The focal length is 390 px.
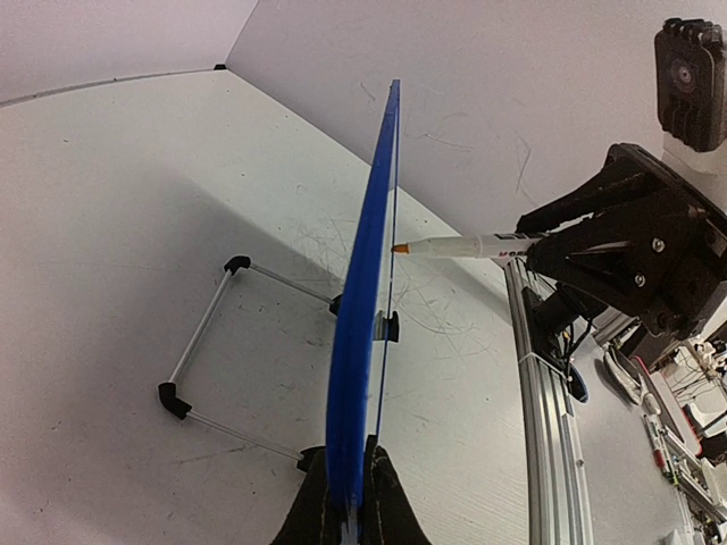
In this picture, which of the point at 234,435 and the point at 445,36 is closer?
the point at 234,435

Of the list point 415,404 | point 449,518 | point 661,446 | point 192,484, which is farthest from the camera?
point 661,446

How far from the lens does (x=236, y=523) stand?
0.183m

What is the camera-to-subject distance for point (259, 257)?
1.200 feet

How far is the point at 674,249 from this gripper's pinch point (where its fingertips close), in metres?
0.166

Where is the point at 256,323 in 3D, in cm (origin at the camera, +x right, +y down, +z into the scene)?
(-8.0, 4.7, 30.7)

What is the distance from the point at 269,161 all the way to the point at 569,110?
1.815 ft

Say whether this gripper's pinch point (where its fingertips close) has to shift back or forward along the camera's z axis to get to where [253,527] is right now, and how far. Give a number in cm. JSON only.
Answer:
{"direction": "forward", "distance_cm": 9.4}

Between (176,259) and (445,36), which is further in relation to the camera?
(445,36)

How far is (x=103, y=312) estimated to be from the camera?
229 millimetres

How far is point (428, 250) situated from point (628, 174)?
0.109 meters

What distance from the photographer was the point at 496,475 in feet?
1.066

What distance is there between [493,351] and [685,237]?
38.1cm

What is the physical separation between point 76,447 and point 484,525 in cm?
31.5

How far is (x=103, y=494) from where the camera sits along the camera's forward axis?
15.2 centimetres

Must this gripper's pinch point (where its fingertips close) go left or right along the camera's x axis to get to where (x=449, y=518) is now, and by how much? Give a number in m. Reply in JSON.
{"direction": "right", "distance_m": 0.077}

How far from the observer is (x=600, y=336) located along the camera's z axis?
2.454ft

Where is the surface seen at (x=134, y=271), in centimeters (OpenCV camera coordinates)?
(-17.0, 0.5, 26.8)

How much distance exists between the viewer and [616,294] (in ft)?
0.517

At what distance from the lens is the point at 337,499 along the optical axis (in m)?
0.062

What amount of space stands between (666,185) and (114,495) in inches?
12.63

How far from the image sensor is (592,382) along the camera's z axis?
61.4cm

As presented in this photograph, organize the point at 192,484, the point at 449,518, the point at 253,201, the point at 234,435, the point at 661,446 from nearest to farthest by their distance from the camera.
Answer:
1. the point at 192,484
2. the point at 234,435
3. the point at 449,518
4. the point at 253,201
5. the point at 661,446

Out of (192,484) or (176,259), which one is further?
(176,259)

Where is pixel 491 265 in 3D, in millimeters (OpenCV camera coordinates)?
(270, -1, 729)

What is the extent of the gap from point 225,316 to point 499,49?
64.9 centimetres

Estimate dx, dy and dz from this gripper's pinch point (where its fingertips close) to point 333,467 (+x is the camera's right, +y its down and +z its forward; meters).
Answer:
(-0.004, -0.018, -0.035)
